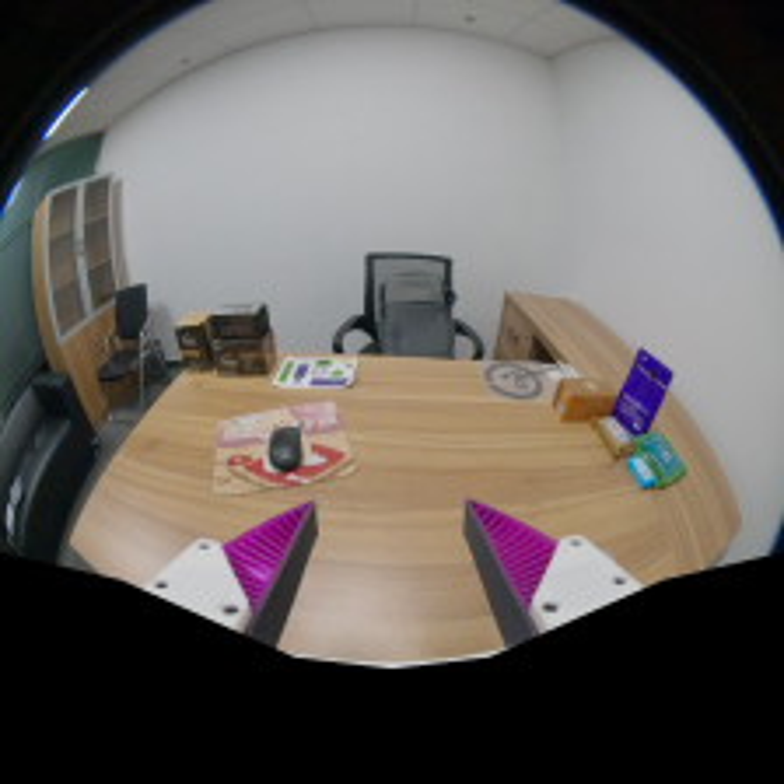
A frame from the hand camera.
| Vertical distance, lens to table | 40.4 centimetres |
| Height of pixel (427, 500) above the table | 0.0 centimetres |
